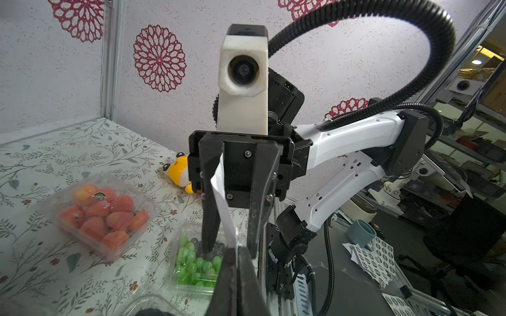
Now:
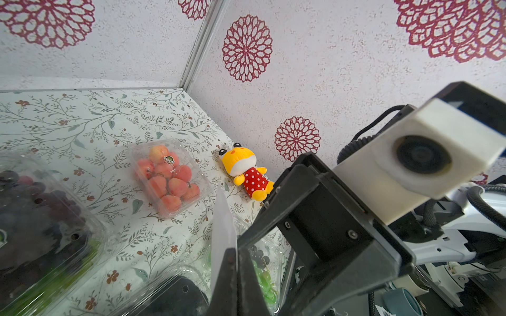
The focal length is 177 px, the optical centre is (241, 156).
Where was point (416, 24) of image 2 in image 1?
[292, 3]
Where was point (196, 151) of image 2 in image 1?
[137, 177]
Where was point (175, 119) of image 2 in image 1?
[102, 151]
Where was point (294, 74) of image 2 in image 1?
[213, 70]
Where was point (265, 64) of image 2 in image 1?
[182, 69]
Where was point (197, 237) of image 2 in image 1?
[158, 262]
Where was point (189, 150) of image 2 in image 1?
[127, 178]
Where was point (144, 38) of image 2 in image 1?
[31, 75]
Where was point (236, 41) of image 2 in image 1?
[147, 54]
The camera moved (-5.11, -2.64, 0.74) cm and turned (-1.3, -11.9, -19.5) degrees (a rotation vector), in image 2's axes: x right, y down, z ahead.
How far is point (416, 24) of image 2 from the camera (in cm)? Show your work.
In image 1: (292, 3)
Lens distortion: small, but non-square pixels can throw off triangulation
Estimated depth ≈ 44.1 cm
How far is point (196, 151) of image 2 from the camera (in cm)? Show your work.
In image 1: (137, 177)
Lens distortion: small
Corrected for the turn = (137, 177) rotated by (1.3, 11.9, 19.5) degrees = (181, 145)
Shift in x = 181 - 196 = -15 px
Pixels from centre = 181 - 241 = -60 px
Depth = (focal length · move right - pixels from centre · move ahead) / shift = (177 · (-5.11) - (-60) · 0.74) / (-15) = (-904.47 - (-44.4)) / (-15) = -860.07 / (-15) = 57.3 cm
